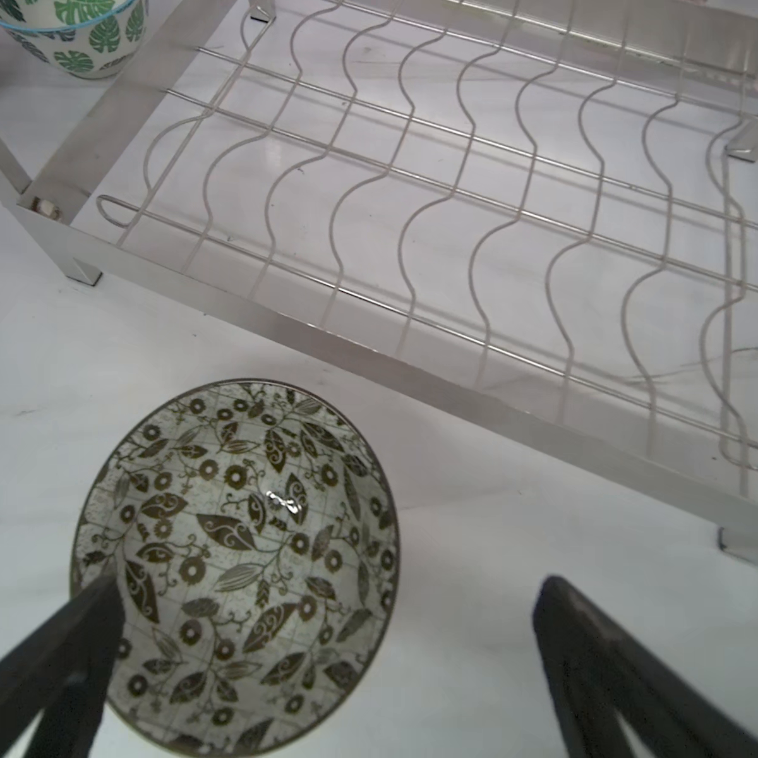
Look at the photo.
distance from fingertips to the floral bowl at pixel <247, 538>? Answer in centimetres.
11.4
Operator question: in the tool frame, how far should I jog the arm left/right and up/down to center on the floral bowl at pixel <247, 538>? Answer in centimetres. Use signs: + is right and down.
-3.9, 7.0
